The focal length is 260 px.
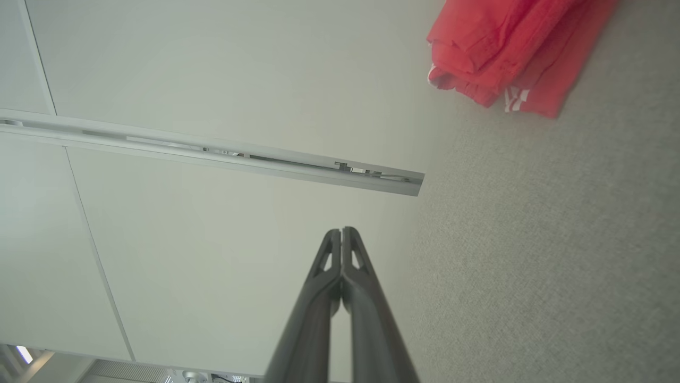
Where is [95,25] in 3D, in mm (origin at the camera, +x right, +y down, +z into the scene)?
(-460, -315, 469)

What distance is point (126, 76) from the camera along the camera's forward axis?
1.675 ft

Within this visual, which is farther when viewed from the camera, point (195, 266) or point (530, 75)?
point (195, 266)

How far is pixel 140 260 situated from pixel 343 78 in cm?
74.9

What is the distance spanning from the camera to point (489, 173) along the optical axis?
0.238 metres

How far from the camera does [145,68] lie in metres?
0.506

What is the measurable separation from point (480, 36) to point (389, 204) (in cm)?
53.4

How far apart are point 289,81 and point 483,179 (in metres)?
0.424

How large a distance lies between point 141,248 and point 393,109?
76.4cm

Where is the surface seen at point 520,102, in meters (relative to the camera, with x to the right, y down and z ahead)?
(0.137, -0.066, 0.192)

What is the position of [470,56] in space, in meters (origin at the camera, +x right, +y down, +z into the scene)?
(0.088, -0.089, 0.170)

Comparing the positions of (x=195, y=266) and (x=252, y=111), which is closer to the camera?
(x=252, y=111)

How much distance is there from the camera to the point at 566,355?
0.141 m

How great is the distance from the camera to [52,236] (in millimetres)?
690

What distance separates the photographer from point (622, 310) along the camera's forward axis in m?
0.117

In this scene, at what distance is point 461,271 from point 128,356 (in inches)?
49.37

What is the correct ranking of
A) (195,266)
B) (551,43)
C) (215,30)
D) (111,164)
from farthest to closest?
(195,266) → (111,164) → (215,30) → (551,43)

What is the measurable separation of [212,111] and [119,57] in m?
0.197

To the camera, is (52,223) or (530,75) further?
(52,223)

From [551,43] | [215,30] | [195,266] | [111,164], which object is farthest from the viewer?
[195,266]

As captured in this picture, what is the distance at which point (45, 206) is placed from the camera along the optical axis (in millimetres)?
640

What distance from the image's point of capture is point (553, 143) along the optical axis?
0.169m

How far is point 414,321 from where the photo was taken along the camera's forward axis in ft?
1.192
